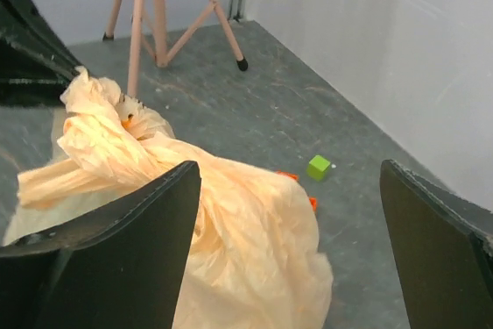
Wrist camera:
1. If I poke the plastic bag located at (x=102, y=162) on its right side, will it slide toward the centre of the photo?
no
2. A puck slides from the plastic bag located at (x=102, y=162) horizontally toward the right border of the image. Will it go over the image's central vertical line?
yes
